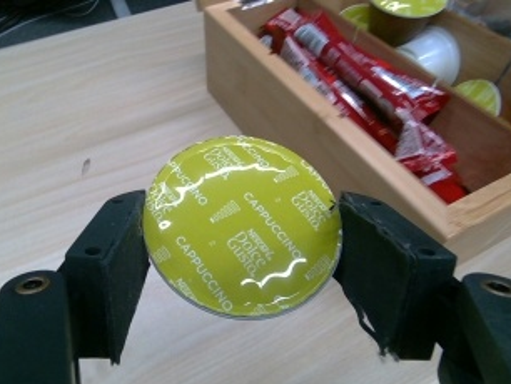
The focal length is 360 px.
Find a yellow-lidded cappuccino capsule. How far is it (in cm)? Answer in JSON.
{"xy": [242, 229], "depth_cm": 8.6}
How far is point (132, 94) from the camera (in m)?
0.333
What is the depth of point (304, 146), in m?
0.216
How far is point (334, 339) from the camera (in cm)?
19.5
